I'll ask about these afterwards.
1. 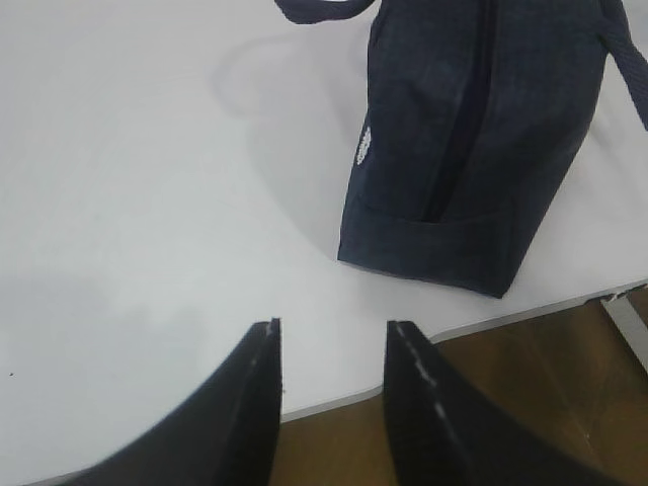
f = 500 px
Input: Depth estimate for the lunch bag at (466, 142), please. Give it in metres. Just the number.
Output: 0.249
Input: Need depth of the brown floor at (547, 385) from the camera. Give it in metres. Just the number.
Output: 1.038
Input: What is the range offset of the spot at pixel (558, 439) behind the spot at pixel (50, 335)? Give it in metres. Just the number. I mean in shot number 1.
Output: 0.624
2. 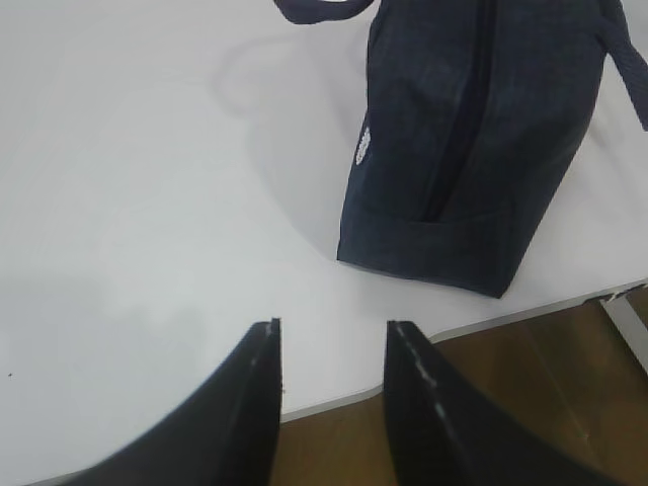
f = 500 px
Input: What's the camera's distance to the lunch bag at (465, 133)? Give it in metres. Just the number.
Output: 0.246
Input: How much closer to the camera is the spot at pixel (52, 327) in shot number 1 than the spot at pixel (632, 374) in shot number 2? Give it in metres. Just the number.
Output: 0.682
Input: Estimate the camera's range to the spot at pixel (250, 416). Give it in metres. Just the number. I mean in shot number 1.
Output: 0.082
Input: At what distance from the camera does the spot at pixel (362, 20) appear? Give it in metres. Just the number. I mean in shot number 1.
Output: 0.575
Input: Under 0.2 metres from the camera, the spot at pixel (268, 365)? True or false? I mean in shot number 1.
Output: True
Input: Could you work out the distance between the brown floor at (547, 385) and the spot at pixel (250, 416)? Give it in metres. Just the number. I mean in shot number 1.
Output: 1.106
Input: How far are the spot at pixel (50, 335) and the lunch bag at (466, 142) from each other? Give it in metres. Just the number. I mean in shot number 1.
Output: 0.311
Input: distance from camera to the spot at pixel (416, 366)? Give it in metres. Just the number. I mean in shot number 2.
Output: 0.093
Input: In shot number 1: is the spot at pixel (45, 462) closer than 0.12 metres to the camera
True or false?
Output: False
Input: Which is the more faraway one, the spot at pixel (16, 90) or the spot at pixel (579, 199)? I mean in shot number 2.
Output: spot at pixel (16, 90)
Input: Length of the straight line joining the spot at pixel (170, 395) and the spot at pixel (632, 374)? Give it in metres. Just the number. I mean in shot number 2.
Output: 1.045
